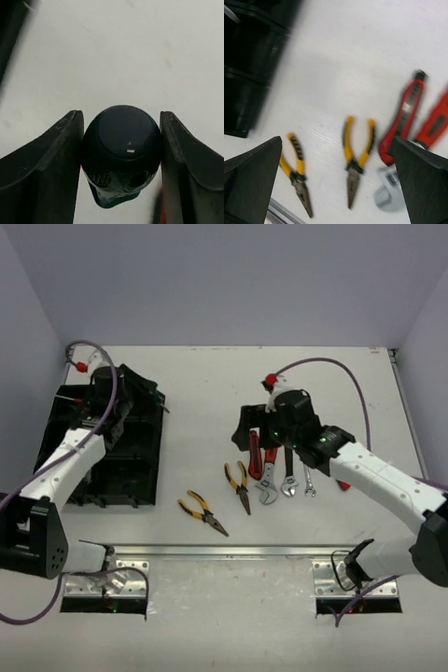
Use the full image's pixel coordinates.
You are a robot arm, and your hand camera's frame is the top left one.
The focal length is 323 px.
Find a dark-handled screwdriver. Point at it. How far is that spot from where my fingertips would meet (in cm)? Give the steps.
Where the fingertips would meet: pixel (120, 118), depth ≈ 14.9 cm
Dark-handled screwdriver: pixel (118, 145), depth ≈ 12.5 cm
Ahead = object depth - fingertip depth = 12.5 - 14.9 = -2.4 cm
Right of the fingertips ≈ 0.0 cm
Down from the fingertips ≈ 0.8 cm
Straight-line distance = sqrt(ahead^2 + right^2 + down^2) = sqrt((-2.4)^2 + 0.0^2 + 0.8^2) = 2.5 cm
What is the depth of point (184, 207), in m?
0.064
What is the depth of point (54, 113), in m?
0.351
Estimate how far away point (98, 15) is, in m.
0.398
